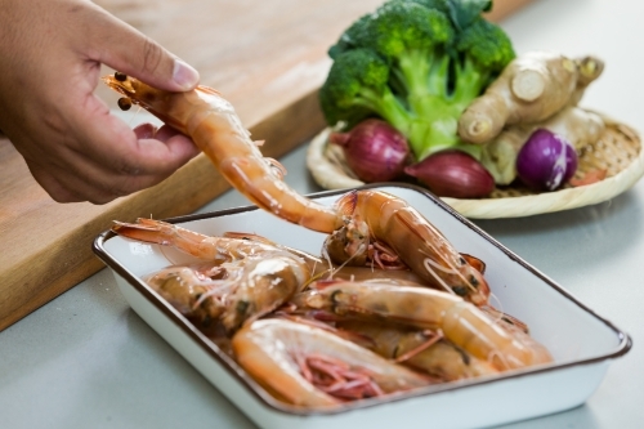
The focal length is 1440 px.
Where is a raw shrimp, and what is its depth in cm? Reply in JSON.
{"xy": [428, 317], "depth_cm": 72.8}
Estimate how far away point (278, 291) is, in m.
0.754
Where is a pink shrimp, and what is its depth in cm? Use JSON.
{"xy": [227, 150], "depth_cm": 79.3}
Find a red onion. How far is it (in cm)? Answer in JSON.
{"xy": [454, 175], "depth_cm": 93.9}
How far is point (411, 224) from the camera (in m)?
0.803
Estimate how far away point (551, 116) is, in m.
0.986
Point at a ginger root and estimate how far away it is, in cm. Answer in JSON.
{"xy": [527, 93], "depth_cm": 95.6}
